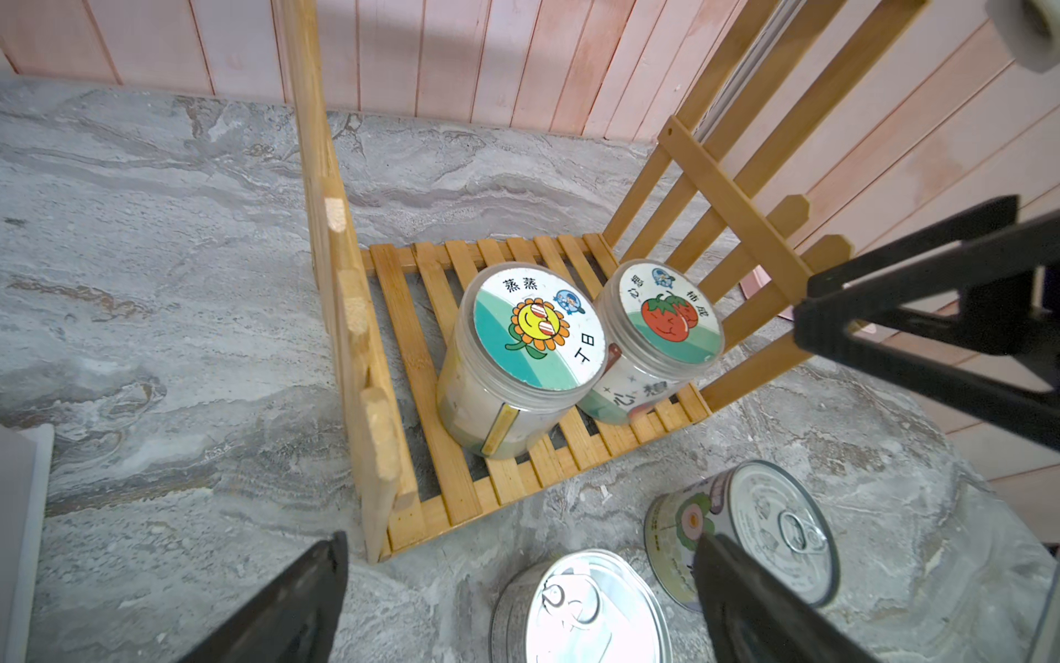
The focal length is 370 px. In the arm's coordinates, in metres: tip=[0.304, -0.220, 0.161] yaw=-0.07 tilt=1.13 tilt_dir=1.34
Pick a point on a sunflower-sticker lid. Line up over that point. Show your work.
Sunflower-sticker lid: at (539, 330)
Spot straight below the gripper: (436, 595)
Error right in the image ≈ 0.023 m
Error up in the image ≈ 0.101 m
Image right, in the arm's axes = (cos(yaw), sin(yaw)) = (cos(-0.07), sin(-0.07)) = (0.998, -0.070)
Image up, in the arm's axes = (-sin(yaw), cos(yaw)) = (0.070, 0.998)
Move = error right × image right + error up × image up = 0.023 × (0.998, -0.070) + 0.101 × (0.070, 0.998) = (0.030, 0.099) m
Target = tip + move = (0.304, -0.220) + (0.030, 0.099) = (0.334, -0.121) m
Distance to move = √(0.030² + 0.099²) = 0.103 m
Lined up already (within 0.02 m)? 0.103 ≥ 0.02, so no
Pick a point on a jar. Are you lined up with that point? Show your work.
Jar: at (657, 314)
Spot straight below the gripper: (436, 595)
Error right in the image ≈ 0.101 m
Error up in the image ≈ 0.131 m
Image right, in the arm's axes = (cos(yaw), sin(yaw)) = (cos(-0.07), sin(-0.07)) = (0.998, -0.070)
Image up, in the arm's axes = (-sin(yaw), cos(yaw)) = (0.070, 0.998)
Move = error right × image right + error up × image up = 0.101 × (0.998, -0.070) + 0.131 × (0.070, 0.998) = (0.110, 0.124) m
Target = tip + move = (0.304, -0.220) + (0.110, 0.124) = (0.414, -0.096) m
Distance to move = √(0.110² + 0.124²) = 0.166 m
Lined up (within 0.02 m)? 0.166 ≥ 0.02, so no
